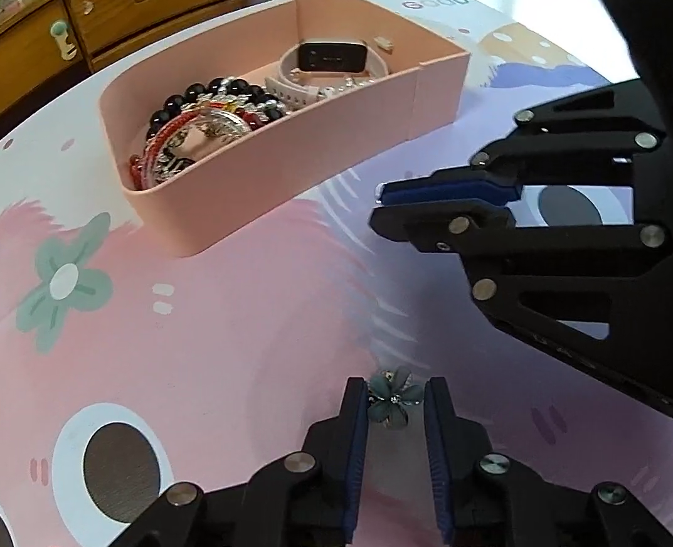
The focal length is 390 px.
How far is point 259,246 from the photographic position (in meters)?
0.171

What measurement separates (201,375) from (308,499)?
3.33 inches

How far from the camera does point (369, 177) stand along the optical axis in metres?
0.189

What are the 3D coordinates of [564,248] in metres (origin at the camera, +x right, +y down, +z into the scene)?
(0.059, -0.007, 0.088)

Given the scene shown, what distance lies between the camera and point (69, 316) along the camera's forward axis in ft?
0.520

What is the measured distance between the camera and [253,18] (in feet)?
0.695

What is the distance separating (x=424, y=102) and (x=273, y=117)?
0.080 meters

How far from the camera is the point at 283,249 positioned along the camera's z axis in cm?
17.0

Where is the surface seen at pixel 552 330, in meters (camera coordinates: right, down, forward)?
(0.053, 0.014, 0.084)

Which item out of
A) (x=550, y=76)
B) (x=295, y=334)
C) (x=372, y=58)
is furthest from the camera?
(x=550, y=76)

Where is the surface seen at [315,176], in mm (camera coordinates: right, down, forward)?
(-11, -47, 183)

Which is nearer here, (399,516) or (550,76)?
(399,516)

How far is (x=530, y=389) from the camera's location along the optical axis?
13.3cm

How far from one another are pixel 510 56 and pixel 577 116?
20.4cm

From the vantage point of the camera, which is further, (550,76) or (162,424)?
(550,76)

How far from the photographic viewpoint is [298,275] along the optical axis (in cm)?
16.3

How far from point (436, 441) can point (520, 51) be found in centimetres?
32.2

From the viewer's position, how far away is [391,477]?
0.121 metres

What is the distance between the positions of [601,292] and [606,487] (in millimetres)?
46

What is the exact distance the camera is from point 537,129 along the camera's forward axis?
126 mm

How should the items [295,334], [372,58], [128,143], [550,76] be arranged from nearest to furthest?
[295,334], [128,143], [372,58], [550,76]

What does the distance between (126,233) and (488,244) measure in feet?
0.563

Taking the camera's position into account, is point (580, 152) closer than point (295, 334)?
Yes
